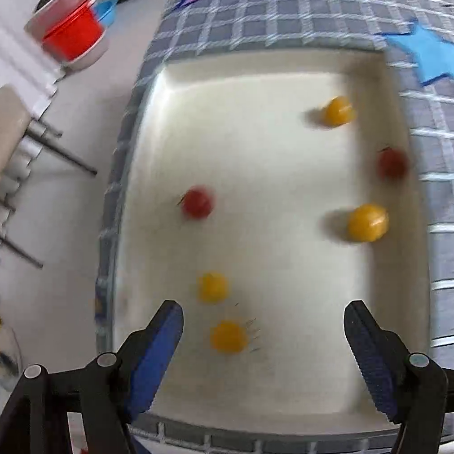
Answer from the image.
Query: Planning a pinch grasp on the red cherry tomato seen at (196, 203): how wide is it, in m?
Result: 0.022 metres
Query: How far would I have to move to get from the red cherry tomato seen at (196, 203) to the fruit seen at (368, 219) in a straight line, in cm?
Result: 11.1 centimetres
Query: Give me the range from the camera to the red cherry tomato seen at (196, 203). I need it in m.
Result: 0.180 metres
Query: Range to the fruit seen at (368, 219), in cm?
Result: 16.2 centimetres
